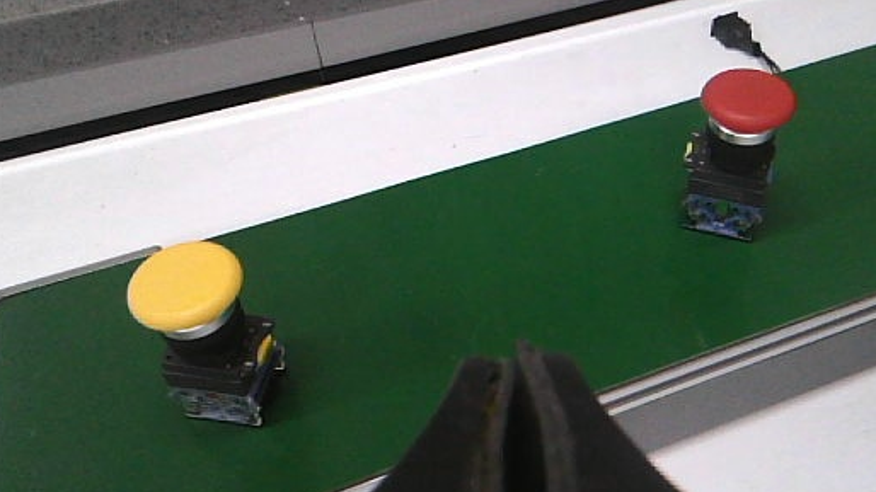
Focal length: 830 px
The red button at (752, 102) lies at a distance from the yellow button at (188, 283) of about 0.231 m.
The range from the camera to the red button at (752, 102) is 0.347 m.
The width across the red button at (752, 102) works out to 0.037 m.
